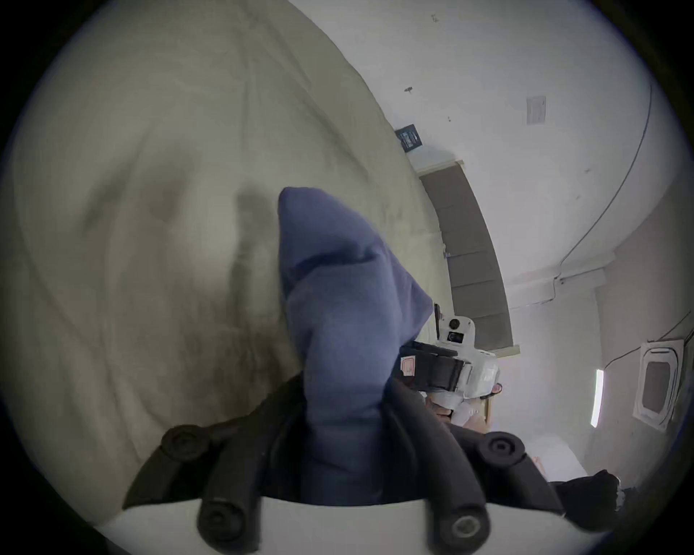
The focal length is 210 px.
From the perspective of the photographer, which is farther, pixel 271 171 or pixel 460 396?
pixel 460 396

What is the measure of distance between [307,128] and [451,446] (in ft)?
0.765

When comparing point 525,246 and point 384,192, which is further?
point 525,246

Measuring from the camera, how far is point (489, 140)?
2.991 ft

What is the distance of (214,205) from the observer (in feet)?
0.264

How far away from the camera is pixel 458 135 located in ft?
3.069

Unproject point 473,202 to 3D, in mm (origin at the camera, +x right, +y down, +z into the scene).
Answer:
(716, -432, 975)

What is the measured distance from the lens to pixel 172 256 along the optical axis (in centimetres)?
6.1

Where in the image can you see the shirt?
(337, 299)

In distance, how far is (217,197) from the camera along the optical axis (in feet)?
0.269

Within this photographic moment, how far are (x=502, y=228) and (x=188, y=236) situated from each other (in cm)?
265.3

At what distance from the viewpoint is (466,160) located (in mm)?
1115

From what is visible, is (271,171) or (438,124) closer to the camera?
(271,171)

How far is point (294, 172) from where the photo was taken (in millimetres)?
136

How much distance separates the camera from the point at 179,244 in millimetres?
65

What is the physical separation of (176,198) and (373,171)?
0.301 m

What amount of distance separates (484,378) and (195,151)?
34.4 centimetres

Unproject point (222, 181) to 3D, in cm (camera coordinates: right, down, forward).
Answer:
(-6.4, -5.0, 8.5)
